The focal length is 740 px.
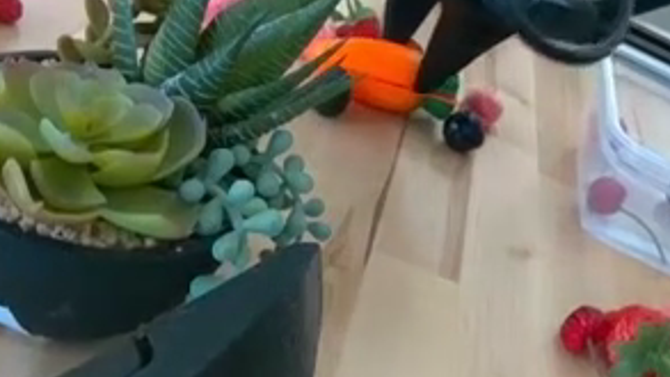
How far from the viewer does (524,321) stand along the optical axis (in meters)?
0.326

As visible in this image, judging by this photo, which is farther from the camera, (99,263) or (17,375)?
(17,375)

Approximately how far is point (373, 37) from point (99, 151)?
281mm

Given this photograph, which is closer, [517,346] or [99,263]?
[99,263]

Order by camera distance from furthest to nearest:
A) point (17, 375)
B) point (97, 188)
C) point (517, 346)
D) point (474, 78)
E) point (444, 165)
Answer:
point (474, 78) → point (444, 165) → point (517, 346) → point (17, 375) → point (97, 188)

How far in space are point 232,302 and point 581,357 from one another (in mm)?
269

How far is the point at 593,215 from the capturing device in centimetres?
39.7

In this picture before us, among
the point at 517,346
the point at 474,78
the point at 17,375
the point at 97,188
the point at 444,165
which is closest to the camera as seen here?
the point at 97,188

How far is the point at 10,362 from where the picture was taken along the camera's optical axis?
0.771 feet

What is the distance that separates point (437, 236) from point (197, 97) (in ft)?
0.564

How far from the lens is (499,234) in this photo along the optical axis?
37.1cm

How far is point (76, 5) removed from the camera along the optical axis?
0.399 m

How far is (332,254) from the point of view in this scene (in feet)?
1.047

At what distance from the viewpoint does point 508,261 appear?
14.06 inches

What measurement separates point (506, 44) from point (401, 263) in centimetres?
31.0

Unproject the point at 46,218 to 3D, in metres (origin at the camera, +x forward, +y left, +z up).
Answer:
(0.191, 0.068, -0.007)

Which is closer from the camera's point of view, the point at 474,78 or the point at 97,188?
the point at 97,188

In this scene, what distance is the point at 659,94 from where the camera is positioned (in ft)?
1.794

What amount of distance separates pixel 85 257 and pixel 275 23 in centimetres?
8.0

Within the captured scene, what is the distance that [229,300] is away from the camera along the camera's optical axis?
88mm

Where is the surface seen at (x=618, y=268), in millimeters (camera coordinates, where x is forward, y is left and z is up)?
(384, -153, -44)

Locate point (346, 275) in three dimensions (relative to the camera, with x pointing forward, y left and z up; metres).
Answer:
(0.311, -0.006, -0.036)

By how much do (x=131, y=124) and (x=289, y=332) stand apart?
116 millimetres
